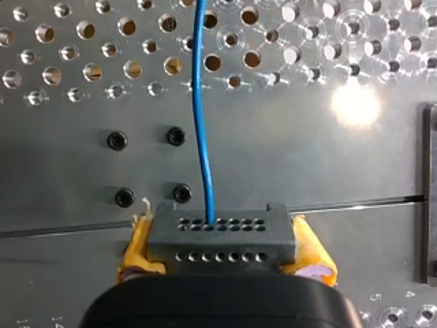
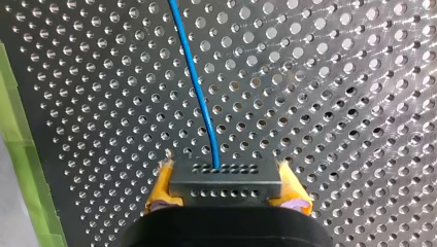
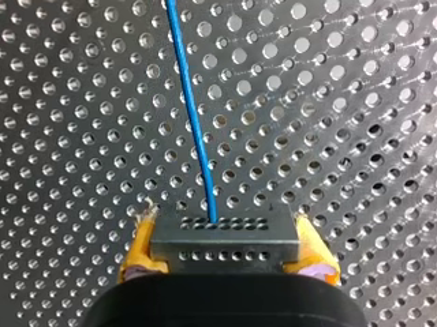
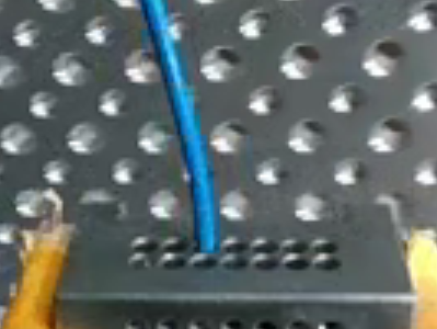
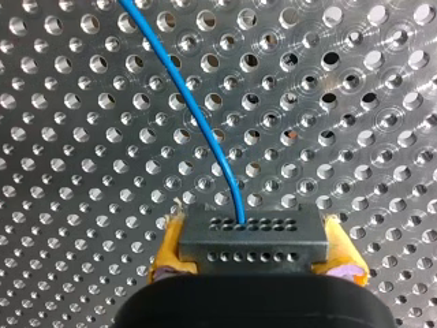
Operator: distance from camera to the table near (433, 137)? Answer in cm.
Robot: 20.4 cm
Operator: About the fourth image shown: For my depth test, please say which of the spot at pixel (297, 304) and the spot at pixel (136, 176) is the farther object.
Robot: the spot at pixel (136, 176)
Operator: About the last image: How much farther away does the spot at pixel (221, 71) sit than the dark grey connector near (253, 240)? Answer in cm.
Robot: 10.0 cm
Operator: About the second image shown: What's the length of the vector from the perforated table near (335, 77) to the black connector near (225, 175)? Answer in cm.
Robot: 19.3 cm
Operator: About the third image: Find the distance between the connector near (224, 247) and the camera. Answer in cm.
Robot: 11.1 cm
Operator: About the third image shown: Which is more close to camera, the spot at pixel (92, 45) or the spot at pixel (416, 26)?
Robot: the spot at pixel (416, 26)
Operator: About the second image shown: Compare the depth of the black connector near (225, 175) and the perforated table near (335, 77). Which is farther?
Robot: the perforated table
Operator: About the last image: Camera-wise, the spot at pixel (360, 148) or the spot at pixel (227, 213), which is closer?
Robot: the spot at pixel (227, 213)
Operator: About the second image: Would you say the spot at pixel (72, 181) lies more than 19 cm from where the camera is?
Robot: yes
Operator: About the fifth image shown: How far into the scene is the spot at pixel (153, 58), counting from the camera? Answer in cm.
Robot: 21.7 cm
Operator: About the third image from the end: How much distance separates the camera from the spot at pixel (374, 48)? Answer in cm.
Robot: 25.4 cm
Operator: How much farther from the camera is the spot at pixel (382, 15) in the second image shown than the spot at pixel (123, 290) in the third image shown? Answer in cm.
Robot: 16.4 cm
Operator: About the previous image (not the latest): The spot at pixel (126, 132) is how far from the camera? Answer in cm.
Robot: 25.9 cm
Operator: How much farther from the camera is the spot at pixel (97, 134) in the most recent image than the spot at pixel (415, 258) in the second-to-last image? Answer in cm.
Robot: 11.5 cm
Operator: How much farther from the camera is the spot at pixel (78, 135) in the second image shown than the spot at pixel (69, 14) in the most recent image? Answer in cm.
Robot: 12.5 cm
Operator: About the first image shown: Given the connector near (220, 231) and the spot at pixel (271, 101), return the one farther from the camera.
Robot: the spot at pixel (271, 101)
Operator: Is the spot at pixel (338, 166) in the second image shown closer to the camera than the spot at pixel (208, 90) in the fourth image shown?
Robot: no
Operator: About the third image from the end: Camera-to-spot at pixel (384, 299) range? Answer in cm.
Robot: 30.2 cm
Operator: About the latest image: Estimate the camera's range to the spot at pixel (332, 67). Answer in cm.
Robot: 20.0 cm
